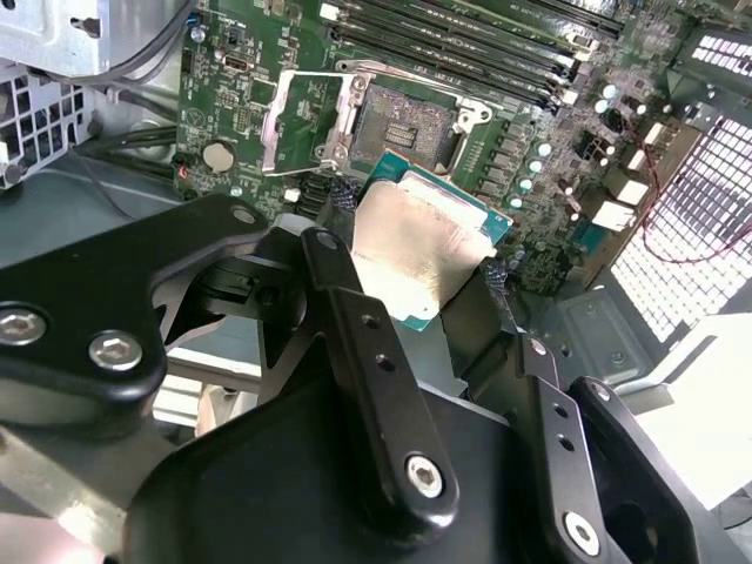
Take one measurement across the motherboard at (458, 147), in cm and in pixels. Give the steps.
Actual size ≈ 31.8 cm
Edge pixels: (178, 147), (665, 147)
Apparent size = 665 - 178 = 487 px
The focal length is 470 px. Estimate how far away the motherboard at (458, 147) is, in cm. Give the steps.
Depth = focal length · actual size / apparent size = 470 · 31.8 / 487 = 30.7 cm
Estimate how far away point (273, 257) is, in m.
0.105
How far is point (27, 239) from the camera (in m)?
0.256
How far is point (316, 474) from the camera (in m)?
0.063
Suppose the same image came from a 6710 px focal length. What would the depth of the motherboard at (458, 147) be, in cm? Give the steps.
Depth = focal length · actual size / apparent size = 6710 · 31.8 / 487 = 438.1 cm
